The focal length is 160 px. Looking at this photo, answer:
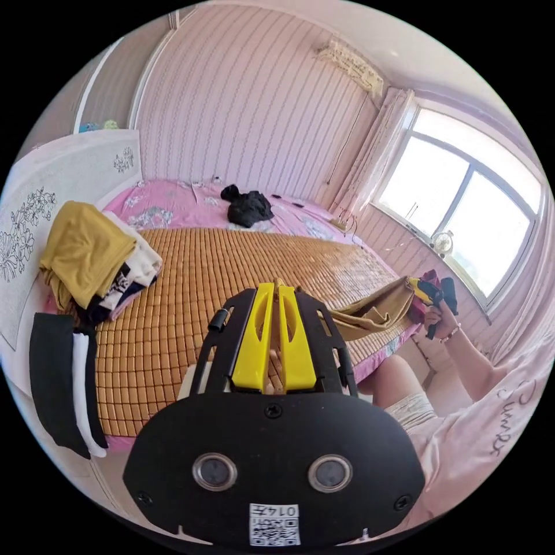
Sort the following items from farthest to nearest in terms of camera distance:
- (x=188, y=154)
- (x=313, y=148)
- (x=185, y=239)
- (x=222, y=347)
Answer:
(x=313, y=148) → (x=188, y=154) → (x=185, y=239) → (x=222, y=347)

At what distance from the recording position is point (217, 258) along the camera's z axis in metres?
0.592

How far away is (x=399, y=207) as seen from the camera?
1.527 m

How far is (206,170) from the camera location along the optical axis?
49.42 inches

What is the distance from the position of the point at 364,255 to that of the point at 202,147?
5.611ft

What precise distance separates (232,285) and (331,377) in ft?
1.620

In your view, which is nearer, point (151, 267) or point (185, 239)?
point (151, 267)

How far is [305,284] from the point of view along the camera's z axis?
658mm

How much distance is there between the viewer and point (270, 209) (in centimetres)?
114.9

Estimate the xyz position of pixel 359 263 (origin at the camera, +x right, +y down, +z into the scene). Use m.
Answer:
(0.532, -0.131, 1.009)

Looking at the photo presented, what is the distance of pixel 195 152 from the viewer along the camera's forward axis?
1.083 meters

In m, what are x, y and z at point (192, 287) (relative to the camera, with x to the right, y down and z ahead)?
(-0.265, 0.013, 0.458)

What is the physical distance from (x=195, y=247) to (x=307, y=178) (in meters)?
1.677

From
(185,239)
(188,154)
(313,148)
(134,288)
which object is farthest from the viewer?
(313,148)

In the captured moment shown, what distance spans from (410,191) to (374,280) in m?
1.499

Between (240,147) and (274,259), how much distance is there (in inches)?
52.66

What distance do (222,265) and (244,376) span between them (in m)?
0.555

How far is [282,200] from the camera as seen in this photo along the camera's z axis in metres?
1.468

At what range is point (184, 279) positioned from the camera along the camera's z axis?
0.469 meters

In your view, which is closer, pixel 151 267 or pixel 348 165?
pixel 151 267

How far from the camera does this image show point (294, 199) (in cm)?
164.2

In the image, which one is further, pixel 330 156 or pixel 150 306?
pixel 330 156

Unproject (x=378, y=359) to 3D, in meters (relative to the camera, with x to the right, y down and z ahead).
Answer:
(0.373, 0.284, 0.507)
